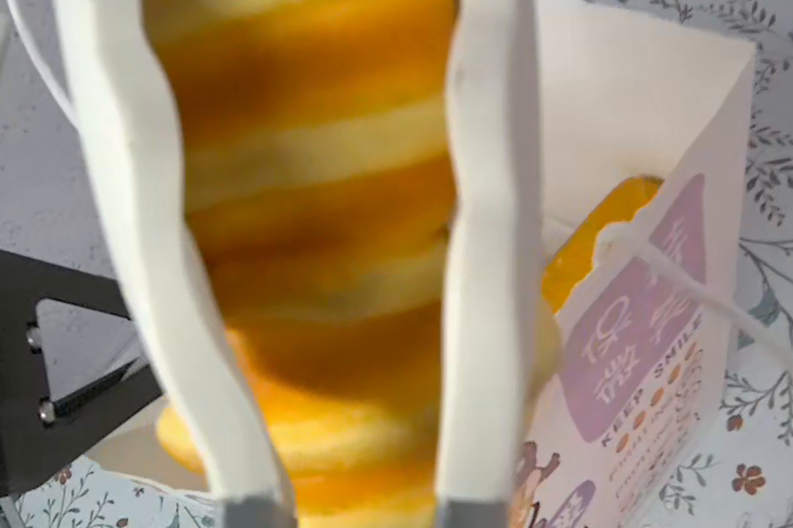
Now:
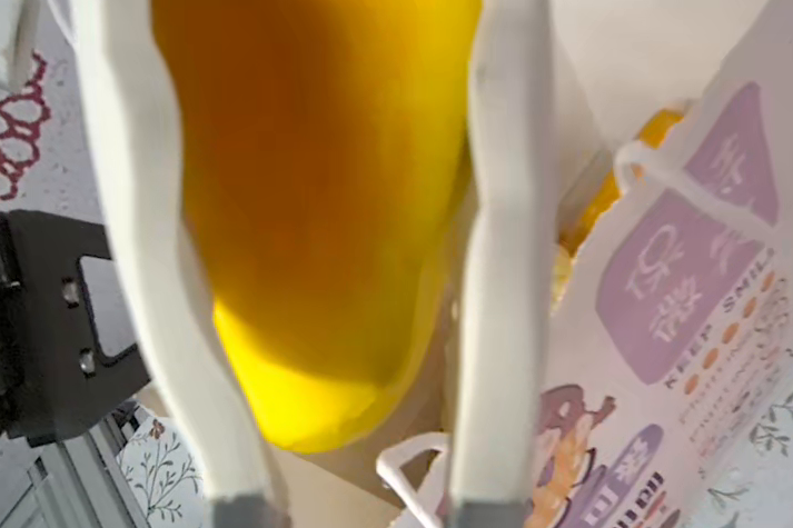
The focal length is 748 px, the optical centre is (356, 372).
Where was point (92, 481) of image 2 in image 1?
out of view
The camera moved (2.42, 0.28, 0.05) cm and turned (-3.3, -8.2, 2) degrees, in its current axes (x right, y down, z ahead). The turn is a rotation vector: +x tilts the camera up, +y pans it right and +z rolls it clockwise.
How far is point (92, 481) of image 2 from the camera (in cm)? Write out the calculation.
In image 1: out of view, so can't triangulate
Depth by eye ≈ 66.3 cm
